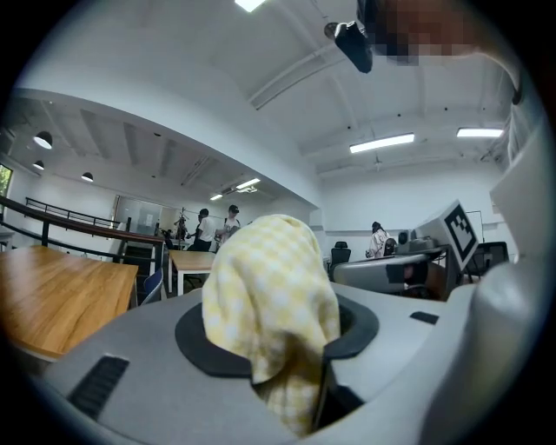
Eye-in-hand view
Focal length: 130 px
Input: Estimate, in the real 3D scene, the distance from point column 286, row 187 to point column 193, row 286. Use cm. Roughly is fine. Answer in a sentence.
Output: As the crow flies, point column 286, row 187 to point column 193, row 286 is 256 cm.
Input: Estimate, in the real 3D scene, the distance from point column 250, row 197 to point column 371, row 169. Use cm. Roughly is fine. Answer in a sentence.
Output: As the crow flies, point column 250, row 197 to point column 371, row 169 is 468 cm.
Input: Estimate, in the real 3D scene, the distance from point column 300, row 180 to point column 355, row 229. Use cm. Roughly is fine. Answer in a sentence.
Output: As the crow flies, point column 300, row 180 to point column 355, row 229 is 194 cm.
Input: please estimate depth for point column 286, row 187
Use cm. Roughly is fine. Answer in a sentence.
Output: The camera is separated from point column 286, row 187 by 242 cm.
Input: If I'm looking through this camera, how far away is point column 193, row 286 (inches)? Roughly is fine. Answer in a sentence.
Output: Point column 193, row 286 sits 80 in from the camera.
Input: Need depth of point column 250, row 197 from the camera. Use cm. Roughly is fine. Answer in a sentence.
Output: Point column 250, row 197 appears at a camera distance of 579 cm.
